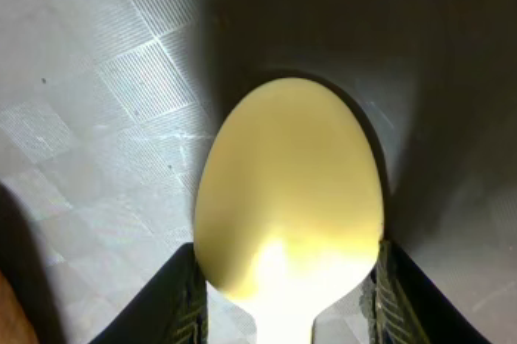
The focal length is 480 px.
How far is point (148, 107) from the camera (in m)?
0.08
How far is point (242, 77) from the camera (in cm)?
7.7
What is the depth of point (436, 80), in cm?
7.5
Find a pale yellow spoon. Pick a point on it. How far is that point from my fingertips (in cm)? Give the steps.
Where the fingertips would meet: pixel (276, 281), depth ~ 9.5 cm
Pale yellow spoon: pixel (290, 201), depth ~ 8.0 cm
Forward = object depth - fingertip depth = 8.0 - 9.5 = -1.5 cm
Right of the fingertips ~ 0.2 cm
Down from the fingertips ~ -1.9 cm
Straight-line distance = sqrt(forward**2 + right**2 + down**2) = sqrt((-1.5)**2 + 0.2**2 + (-1.9)**2) = 2.4 cm
